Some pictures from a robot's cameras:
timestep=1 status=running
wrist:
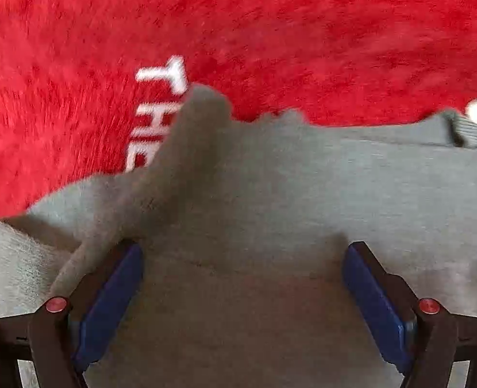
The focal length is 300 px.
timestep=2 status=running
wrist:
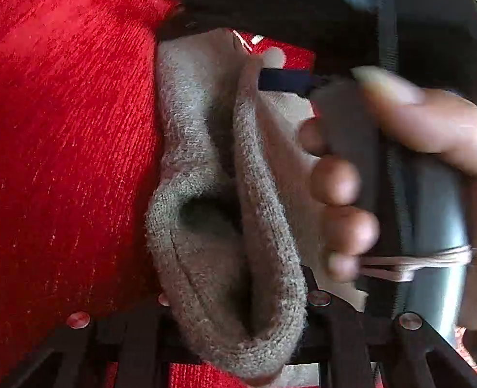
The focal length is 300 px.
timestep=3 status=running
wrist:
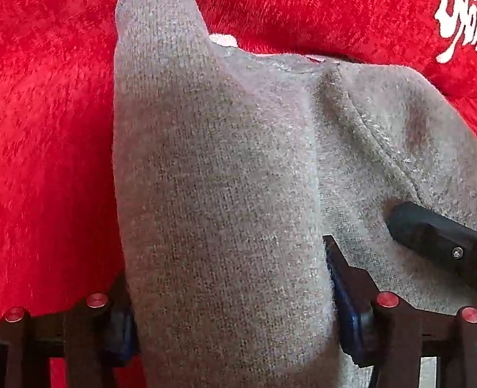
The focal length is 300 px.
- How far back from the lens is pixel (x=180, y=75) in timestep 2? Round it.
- About 15 cm from the camera.
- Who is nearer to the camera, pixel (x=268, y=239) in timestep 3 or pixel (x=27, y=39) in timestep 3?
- pixel (x=268, y=239) in timestep 3
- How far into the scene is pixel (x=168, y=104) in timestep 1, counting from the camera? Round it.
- The depth is 16 cm.
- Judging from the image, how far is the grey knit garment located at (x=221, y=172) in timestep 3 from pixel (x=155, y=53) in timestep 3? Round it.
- Around 5 cm, point to point.
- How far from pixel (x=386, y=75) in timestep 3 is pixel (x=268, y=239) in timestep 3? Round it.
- I'd say 13 cm.
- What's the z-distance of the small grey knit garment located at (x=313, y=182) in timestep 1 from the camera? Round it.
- Roughly 14 cm from the viewpoint.
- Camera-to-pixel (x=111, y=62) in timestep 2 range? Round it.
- Approximately 13 cm.
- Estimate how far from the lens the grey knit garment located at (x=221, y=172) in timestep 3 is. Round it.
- Looks like 9 cm.
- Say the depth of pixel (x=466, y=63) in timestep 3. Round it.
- The depth is 31 cm.
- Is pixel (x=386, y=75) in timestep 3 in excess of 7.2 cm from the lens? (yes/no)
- yes
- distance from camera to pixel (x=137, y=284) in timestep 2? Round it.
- It's about 10 cm away.
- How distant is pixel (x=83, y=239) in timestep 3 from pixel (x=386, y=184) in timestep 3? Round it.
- Around 16 cm.
